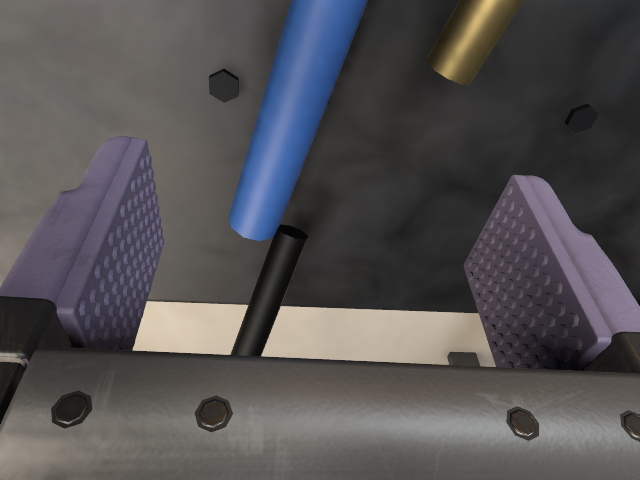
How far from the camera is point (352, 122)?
244 millimetres

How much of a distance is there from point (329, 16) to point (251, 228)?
4.64 inches

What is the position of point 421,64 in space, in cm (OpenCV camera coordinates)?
(5.0, -8.6, 22.5)

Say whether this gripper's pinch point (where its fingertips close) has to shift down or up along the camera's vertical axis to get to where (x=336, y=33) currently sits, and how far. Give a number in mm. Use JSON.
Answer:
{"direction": "up", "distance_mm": 75}

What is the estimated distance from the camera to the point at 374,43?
0.710 feet

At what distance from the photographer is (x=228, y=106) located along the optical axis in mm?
235

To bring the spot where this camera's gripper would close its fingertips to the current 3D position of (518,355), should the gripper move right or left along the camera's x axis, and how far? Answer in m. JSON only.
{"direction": "right", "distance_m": 0.047}

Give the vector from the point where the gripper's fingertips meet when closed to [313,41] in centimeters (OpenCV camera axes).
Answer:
(-0.5, -7.2, 5.5)

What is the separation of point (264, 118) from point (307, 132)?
2.1 centimetres

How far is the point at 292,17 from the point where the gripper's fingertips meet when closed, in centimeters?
10.0

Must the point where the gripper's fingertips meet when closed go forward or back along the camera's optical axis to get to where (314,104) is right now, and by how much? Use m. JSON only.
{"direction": "forward", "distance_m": 0.075}

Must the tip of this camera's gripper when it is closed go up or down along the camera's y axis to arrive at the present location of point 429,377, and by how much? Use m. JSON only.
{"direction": "down", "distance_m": 0.029}

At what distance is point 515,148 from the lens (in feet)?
0.85

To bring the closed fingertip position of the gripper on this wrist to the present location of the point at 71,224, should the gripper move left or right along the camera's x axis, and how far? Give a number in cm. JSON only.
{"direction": "left", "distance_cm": 5.0}

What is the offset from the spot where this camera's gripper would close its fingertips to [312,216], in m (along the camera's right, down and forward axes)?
(-0.007, -0.006, 0.157)

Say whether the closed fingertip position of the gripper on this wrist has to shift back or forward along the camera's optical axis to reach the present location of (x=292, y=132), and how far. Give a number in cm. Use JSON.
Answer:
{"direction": "forward", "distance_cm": 8.3}

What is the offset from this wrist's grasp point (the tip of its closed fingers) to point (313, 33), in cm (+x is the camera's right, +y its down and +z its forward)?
(-0.5, -7.5, 5.3)

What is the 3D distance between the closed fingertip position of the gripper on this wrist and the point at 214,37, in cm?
12.7

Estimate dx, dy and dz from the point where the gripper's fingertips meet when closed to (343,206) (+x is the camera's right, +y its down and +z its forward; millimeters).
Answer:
(12, -12, 153)
